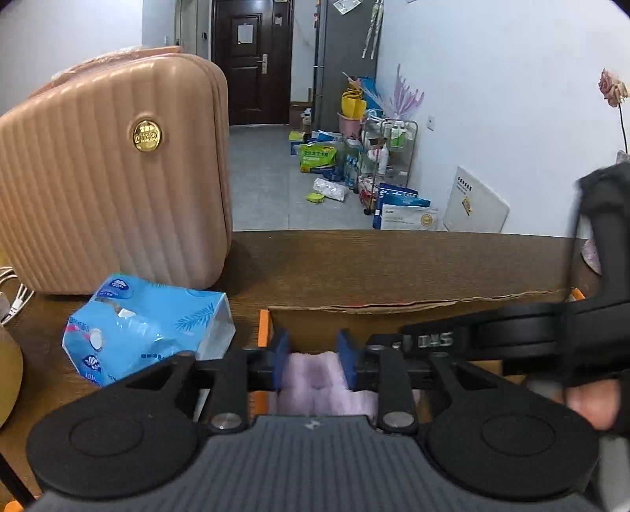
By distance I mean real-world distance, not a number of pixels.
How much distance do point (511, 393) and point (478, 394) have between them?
10 mm

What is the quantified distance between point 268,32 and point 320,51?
1.880m

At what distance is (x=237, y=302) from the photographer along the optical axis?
296mm

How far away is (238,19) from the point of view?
9.933 ft

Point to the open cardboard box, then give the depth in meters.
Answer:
(394, 319), 0.214 meters

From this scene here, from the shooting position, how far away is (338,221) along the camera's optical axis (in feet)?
6.292

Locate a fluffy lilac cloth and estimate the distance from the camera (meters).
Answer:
[315,378], 0.192 meters

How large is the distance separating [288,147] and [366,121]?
1.467 m

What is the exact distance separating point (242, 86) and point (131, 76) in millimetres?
4408

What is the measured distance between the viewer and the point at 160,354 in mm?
179

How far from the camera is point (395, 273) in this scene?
34.6cm

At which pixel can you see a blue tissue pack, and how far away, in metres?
[146,331], 0.182 metres

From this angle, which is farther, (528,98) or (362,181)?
(362,181)

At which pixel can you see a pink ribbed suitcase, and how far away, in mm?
(114, 169), 189 mm

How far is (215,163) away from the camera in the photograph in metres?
0.238

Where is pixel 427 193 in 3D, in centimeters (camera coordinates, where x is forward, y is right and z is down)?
(161.6, 66.8, -40.9)

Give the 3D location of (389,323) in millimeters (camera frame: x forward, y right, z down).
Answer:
(216, 57, 46)

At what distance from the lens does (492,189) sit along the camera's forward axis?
1.028 metres

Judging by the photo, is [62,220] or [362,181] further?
[362,181]

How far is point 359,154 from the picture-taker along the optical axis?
2.096m

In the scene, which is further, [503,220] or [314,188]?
[314,188]
